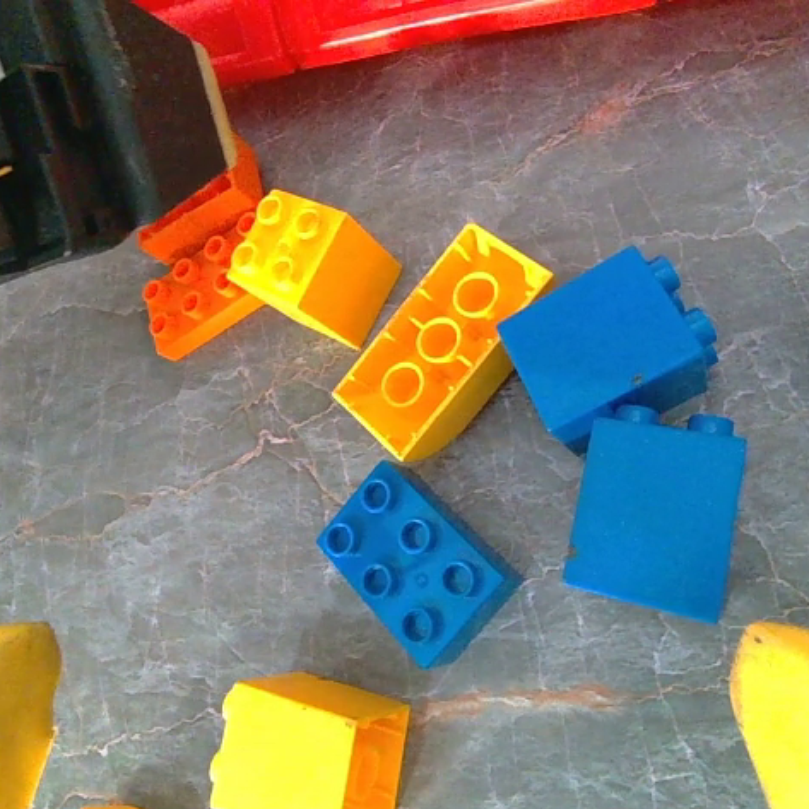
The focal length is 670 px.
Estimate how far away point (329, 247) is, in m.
0.194
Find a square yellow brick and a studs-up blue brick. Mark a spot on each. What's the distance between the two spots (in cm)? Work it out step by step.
Square yellow brick: pixel (310, 751), depth ≈ 16.3 cm
Studs-up blue brick: pixel (409, 556), depth ≈ 17.8 cm
Gap across the image ≈ 5.1 cm
Depth gap = 17.8 − 16.3 = 1.5 cm
Straight-line distance = √(gap across the image² + depth gap²) = √(5.1² + 1.5²) = 5.3 cm
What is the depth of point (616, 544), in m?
0.143
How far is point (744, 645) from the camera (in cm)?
9.2
